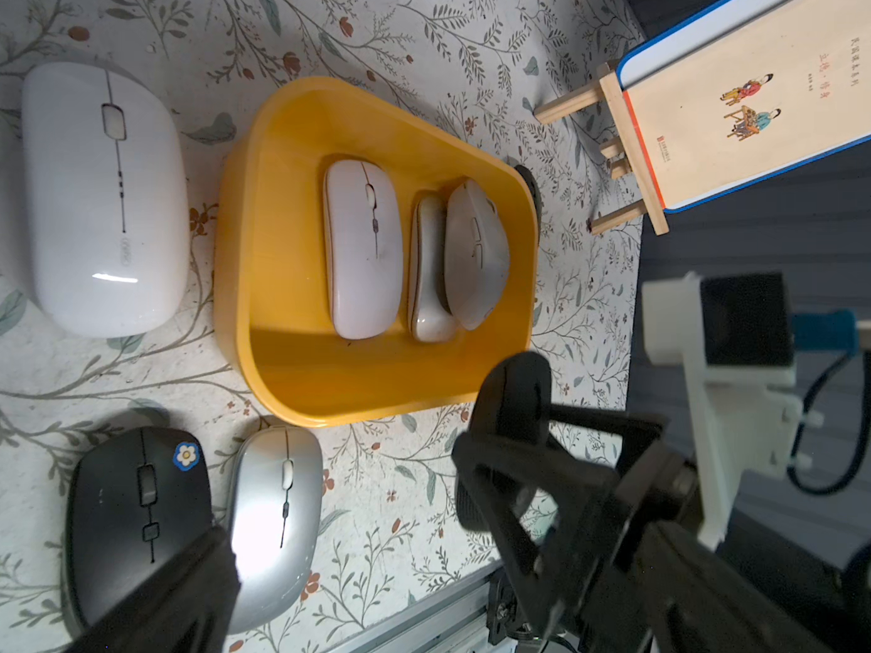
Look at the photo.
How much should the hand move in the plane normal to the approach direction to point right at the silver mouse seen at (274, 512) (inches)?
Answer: 4 in to the left / 5 in down.
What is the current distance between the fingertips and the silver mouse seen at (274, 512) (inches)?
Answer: Approx. 7 in.
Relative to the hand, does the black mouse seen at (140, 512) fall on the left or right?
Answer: Left.
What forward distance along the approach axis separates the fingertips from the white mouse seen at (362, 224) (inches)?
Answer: Approx. 7 in.
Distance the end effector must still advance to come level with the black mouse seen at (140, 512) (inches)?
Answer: Approx. 3 in.
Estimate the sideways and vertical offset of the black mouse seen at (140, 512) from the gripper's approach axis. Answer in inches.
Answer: 5 in to the left / 3 in down.
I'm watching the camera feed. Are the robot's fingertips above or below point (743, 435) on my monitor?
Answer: Below.
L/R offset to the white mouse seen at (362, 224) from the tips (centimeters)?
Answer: 4 cm to the left.
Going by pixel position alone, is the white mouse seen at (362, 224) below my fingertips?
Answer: No.
